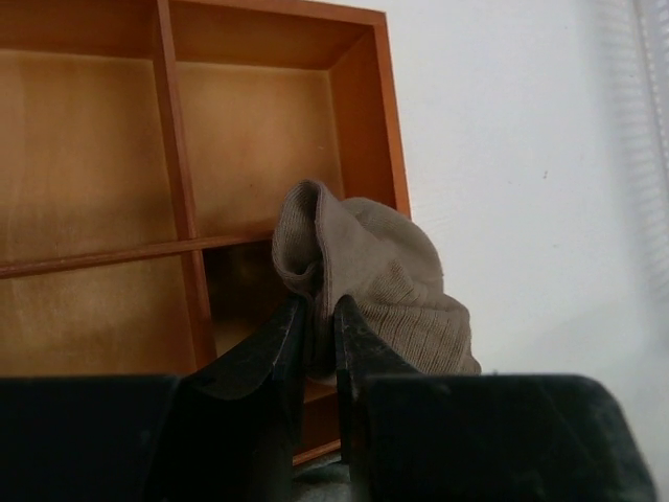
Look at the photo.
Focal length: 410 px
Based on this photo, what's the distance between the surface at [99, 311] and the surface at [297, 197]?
About 9.5 cm.
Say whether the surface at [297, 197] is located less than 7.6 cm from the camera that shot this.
no
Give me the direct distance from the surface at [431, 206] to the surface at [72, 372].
Just about 19.4 cm.
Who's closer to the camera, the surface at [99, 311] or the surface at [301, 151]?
Closer: the surface at [99, 311]
